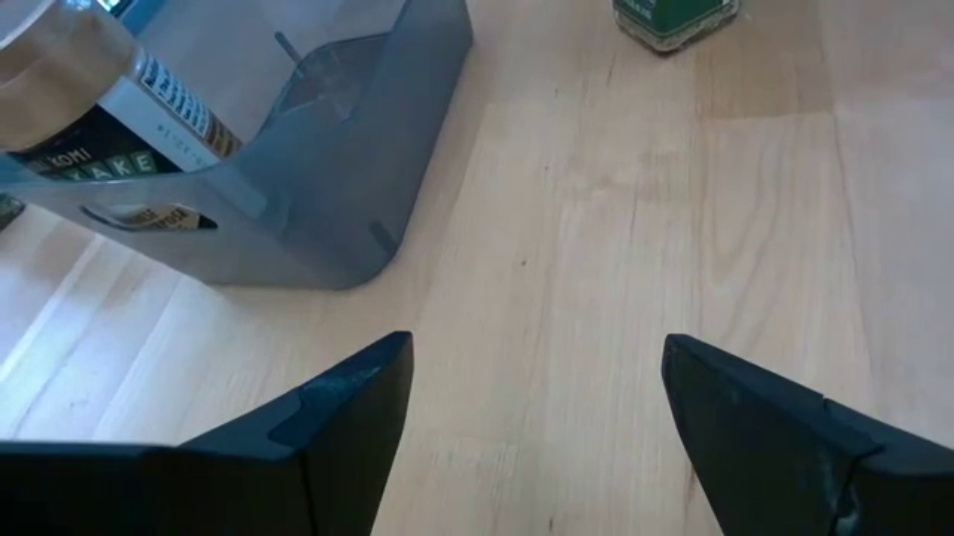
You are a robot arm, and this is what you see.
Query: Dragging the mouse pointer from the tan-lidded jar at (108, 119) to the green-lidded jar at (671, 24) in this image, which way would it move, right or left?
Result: right
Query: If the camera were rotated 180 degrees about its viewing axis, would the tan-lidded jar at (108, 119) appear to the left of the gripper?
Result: no
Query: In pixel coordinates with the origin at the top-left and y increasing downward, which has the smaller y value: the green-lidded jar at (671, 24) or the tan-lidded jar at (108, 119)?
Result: the green-lidded jar
